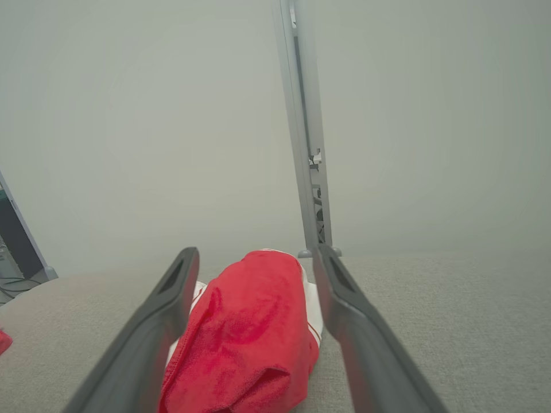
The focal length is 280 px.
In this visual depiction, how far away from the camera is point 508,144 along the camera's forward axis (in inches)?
23.07

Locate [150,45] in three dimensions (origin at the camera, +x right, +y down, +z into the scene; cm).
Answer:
(-28.9, -37.1, 65.5)

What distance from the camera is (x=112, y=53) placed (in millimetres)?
671

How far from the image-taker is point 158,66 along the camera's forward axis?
26.28 inches

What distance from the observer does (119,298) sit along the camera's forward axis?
0.422 m

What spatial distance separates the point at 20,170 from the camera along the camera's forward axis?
80.4cm

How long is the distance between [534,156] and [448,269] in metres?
0.390

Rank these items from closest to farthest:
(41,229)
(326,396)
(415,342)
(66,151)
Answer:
(326,396)
(415,342)
(66,151)
(41,229)

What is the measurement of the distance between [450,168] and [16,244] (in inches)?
69.72

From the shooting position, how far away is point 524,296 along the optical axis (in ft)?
0.997

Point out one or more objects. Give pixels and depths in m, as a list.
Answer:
- mound (247, 333): 0.218 m

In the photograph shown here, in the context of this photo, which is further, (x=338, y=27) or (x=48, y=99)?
(x=48, y=99)

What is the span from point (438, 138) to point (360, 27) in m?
0.269

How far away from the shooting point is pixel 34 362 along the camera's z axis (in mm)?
300

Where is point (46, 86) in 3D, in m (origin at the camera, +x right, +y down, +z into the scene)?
(-0.609, -0.321, 0.718)

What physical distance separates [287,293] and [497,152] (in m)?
0.579

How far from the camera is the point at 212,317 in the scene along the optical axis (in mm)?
228

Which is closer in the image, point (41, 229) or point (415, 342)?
point (415, 342)
